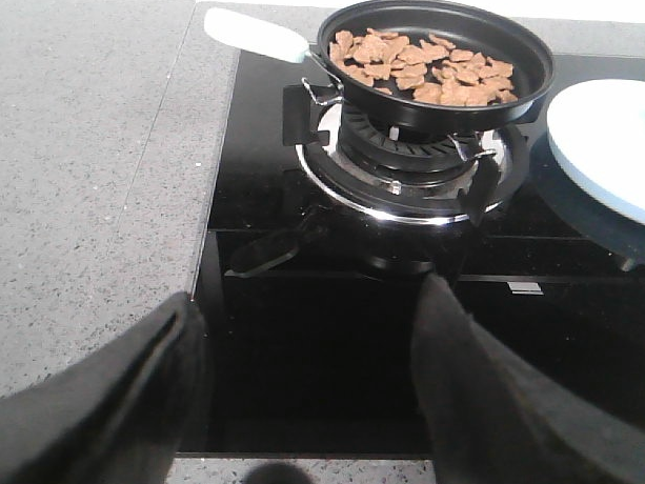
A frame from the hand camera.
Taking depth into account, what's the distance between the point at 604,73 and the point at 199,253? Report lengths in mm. ~461 millimetres
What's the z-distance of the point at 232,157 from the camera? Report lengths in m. ~0.405 metres
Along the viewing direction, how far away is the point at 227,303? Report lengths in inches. ~12.3 inches
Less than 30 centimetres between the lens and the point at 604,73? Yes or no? No
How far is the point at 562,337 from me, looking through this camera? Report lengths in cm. ~30.8 centimetres
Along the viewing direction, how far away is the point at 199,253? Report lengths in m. ~0.338 metres
